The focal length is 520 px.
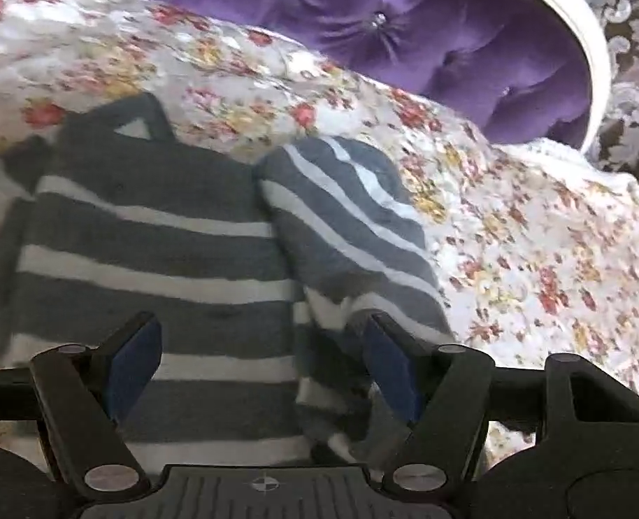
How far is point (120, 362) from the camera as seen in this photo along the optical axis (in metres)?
0.10

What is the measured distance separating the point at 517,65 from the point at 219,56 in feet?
1.11

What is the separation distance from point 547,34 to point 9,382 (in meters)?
0.60

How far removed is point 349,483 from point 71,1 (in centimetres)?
38.3

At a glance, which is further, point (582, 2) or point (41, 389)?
point (582, 2)

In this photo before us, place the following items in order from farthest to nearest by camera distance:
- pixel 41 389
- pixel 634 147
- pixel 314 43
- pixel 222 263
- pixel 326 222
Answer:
pixel 634 147 → pixel 314 43 → pixel 326 222 → pixel 222 263 → pixel 41 389

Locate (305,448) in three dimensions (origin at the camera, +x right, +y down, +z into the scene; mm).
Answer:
(-5, 84, 221)

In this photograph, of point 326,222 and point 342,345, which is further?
point 326,222

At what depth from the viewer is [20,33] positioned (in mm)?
273

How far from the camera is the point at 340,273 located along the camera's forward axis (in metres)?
0.26

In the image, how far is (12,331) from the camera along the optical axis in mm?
172

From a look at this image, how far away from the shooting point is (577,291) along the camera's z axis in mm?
480

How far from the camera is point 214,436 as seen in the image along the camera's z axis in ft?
0.66

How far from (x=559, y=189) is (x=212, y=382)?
532 millimetres

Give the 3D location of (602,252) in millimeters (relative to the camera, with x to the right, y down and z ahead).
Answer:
(348, -1, 572)

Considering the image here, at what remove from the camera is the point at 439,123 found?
503 mm

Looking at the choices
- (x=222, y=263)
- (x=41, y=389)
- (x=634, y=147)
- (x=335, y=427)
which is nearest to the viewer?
(x=41, y=389)

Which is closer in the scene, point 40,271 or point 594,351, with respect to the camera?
point 40,271

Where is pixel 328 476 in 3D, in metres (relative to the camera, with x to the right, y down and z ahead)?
(0.002, 0.029, 0.066)

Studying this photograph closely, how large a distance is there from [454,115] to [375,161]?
8.36 inches

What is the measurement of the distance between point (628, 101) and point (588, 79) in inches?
4.49

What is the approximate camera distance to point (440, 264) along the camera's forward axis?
1.244ft

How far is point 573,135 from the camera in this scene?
0.63 m
